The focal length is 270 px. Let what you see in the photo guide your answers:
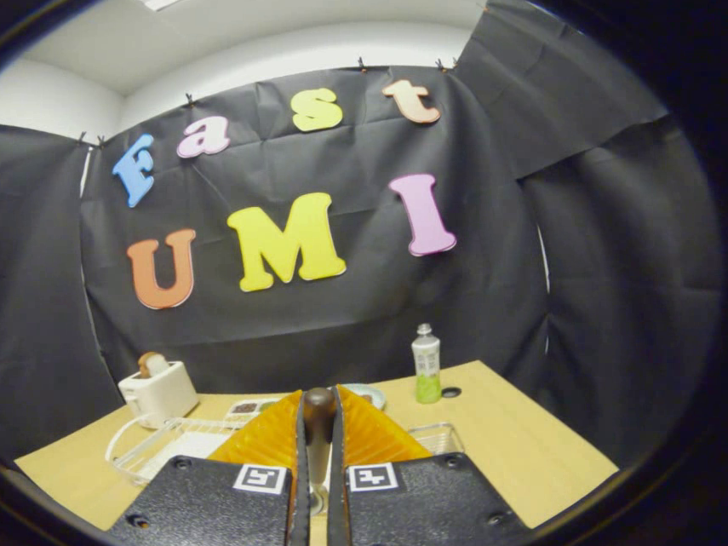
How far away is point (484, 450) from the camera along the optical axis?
33.7cm

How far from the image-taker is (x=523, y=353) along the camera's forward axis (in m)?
0.884

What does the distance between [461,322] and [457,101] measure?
40.17 inches

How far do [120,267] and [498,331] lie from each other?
144.7 centimetres

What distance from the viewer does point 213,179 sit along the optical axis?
0.821 metres

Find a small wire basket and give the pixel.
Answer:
(438, 437)

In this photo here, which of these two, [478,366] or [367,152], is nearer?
[478,366]

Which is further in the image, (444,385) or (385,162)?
(385,162)

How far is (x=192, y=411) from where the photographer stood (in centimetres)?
55.1

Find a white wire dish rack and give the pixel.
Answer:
[167, 449]

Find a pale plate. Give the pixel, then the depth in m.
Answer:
(373, 392), 0.641 m

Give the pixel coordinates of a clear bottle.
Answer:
[426,365]

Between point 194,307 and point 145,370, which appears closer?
point 145,370

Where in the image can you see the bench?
(533,453)

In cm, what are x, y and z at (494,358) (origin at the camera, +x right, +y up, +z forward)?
(49.3, -34.7, 88.4)

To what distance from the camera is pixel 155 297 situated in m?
0.768

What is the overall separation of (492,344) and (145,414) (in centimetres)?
109.9

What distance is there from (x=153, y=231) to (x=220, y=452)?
3.409 feet

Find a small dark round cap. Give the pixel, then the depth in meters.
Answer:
(449,392), 0.587 meters

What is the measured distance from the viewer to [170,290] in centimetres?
78.2

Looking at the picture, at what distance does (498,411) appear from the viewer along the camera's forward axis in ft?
1.481

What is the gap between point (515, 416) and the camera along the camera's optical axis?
16.23 inches

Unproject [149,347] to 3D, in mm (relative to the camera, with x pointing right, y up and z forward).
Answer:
(-784, -322, 751)
